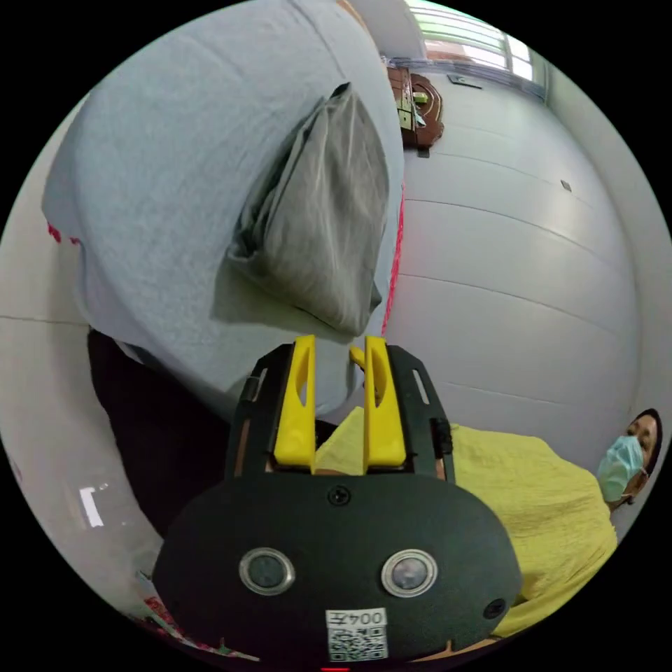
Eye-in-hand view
point x=367, y=487 z-depth: 0.047m
d(point x=291, y=480, point x=279, y=504): 0.008m
Distance (point x=291, y=516, point x=294, y=502): 0.004m
